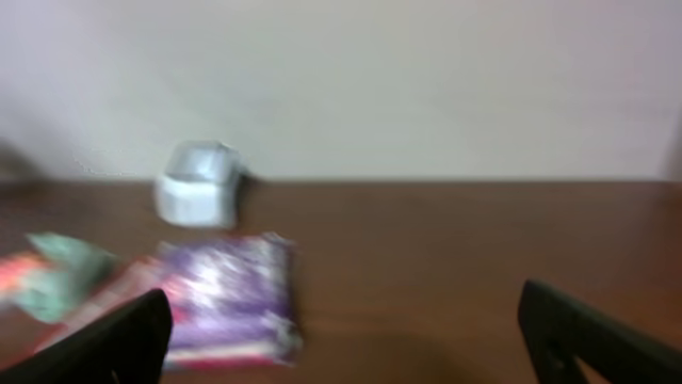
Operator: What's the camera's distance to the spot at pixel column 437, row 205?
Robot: approximately 53.3 centimetres
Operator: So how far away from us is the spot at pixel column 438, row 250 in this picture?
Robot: approximately 42.8 centimetres
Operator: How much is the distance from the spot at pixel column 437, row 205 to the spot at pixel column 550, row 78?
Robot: approximately 26.4 centimetres
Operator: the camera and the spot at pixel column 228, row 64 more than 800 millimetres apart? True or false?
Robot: false
